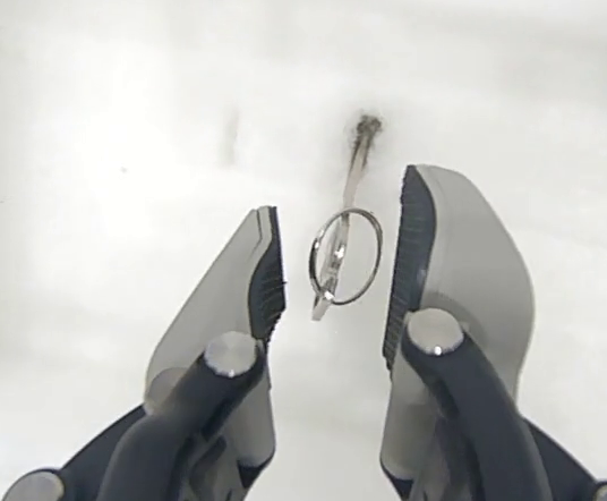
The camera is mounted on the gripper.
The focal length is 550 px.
Euclidean pixel (308, 458)–the key located at (353, 170): 114 millimetres
distance camera to the key located at (353, 170): 150 millimetres
distance from camera to pixel (71, 127): 166 millimetres
pixel (254, 453) distance from viewpoint: 88 millimetres
more remote of pixel (174, 227) and pixel (503, 213): pixel (174, 227)
d(pixel (503, 213), pixel (20, 302)): 171 millimetres
pixel (308, 458) distance from lens: 206 millimetres
